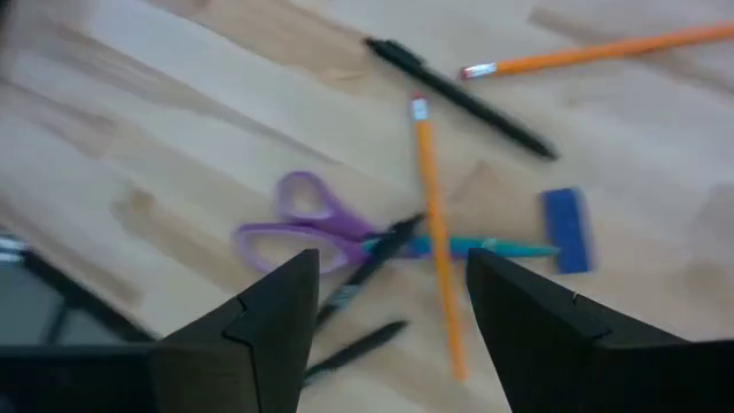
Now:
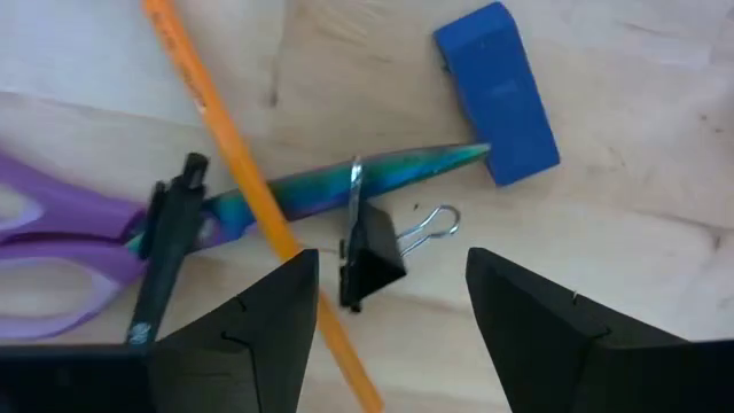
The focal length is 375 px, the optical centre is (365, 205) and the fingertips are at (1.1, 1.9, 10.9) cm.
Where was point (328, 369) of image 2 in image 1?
[432, 355]
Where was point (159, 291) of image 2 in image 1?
[366, 272]
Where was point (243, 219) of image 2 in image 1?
[423, 250]
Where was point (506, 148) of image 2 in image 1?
[568, 253]
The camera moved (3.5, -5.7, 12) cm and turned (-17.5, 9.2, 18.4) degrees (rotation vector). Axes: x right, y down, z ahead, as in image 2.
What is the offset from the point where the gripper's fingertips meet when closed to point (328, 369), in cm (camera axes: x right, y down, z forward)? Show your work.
Match in image 1: (432, 355)
Lens distortion: small
With the camera's turn undone = (432, 355) rotated by (17.5, -9.2, -18.4) degrees = (392, 216)
Shift in y = 216 - 369 = -153 px
Pixels from centre = 216 - 205 = 11 px
Depth = (focal length × move down - pixels from centre × move ahead) / shift = (375 × (-5.7) - 11 × 12) / (-153) = (-2137.5 - 132) / (-153) = -2269.5 / (-153) = 14.8 cm
Right of the camera = (x - centre x) × depth / focal length = (328 - 365) × 14.8 / 375 = -1.5 cm
Down from the camera = (y - centre y) × depth / focal length = (369 - 205) × 14.8 / 375 = 6.5 cm
From the fingertips = (right, down, depth) - fingertips = (-1.5, 6.5, 14.8) - (1.1, 1.9, 10.9) = (-2.6, 4.6, 3.9) cm
If I closed now, would that point be between the fingertips? no
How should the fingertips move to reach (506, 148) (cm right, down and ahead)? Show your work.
Match in image 1: (568, 253)
Lens distortion: small
With the camera's turn undone = (568, 253) rotated by (17.5, -9.2, -18.4) degrees = (488, 85)
Shift in y = 85 - 148 = -63 px
Pixels from centre = 85 - 205 = -120 px
Depth = (focal length × move down - pixels from centre × move ahead) / shift = (375 × (-5.7) - (-120) × 12) / (-63) = (-2137.5 - (-1440)) / (-63) = -697.5 / (-63) = 11.1 cm
Right of the camera = (x - centre x) × depth / focal length = (506 - 365) × 11.1 / 375 = 4.2 cm
Down from the camera = (y - centre y) × depth / focal length = (148 - 205) × 11.1 / 375 = -1.7 cm
From the fingertips = (right, down, depth) - fingertips = (4.2, -1.7, 11.1) - (1.1, 1.9, 10.9) = (3.1, -3.6, 0.2) cm
If I closed now, would that point be between the fingertips? no
